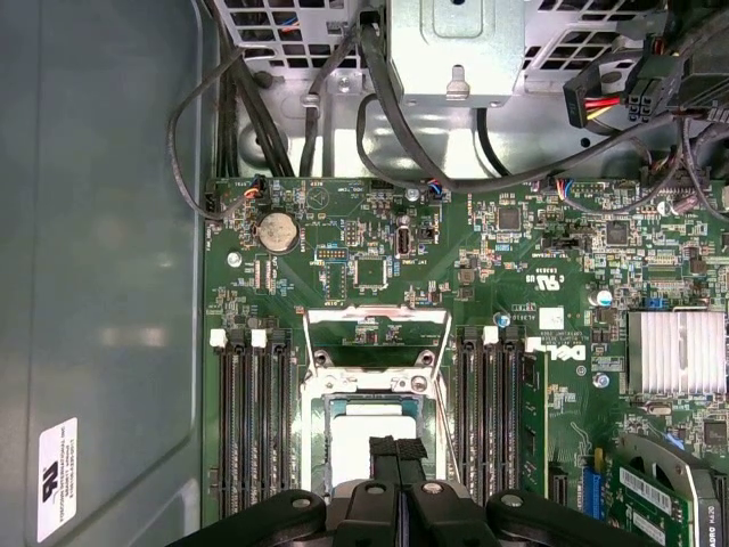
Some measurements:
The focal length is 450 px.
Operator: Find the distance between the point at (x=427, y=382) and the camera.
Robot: approximately 23.2 centimeters
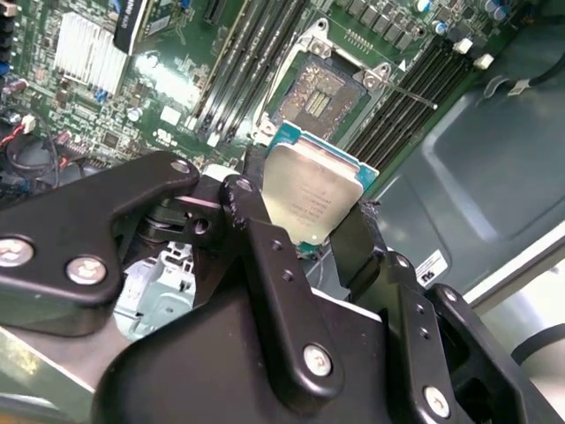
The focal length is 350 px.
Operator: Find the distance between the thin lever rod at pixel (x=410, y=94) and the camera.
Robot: approximately 26.4 centimeters
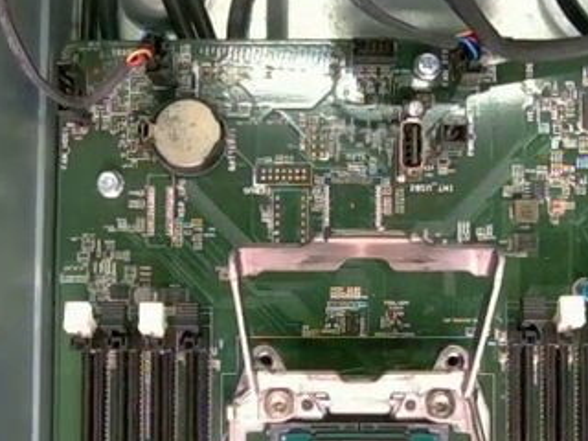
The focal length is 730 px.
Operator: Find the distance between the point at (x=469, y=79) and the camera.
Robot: approximately 22.0 centimeters
